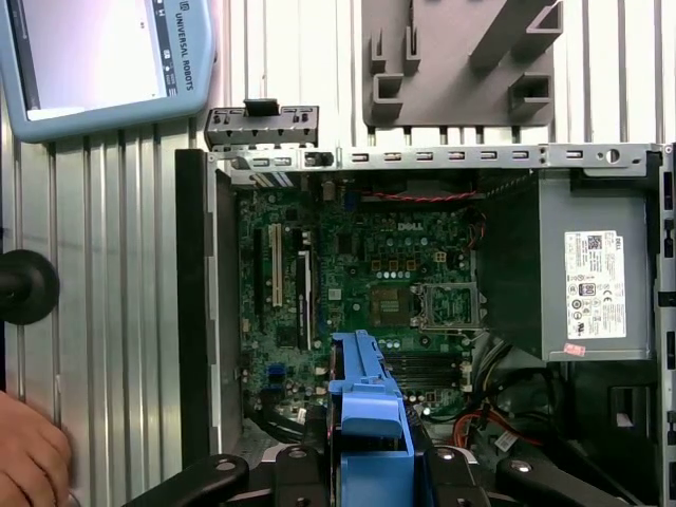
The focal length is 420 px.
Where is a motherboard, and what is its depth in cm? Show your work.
Position in the image: (332, 263)
Opposite edges: (241, 302), (479, 298)
Apparent size = sqrt((479 - 241)^2 + (302 - 298)^2) = 238 px
Real size ≈ 24.5 cm
Distance from the camera = focal length * real size / apparent size = 420 * 24.5 / 238 = 43.2 cm
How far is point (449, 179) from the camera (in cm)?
30.1
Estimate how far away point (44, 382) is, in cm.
46.4
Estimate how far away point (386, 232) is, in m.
0.442
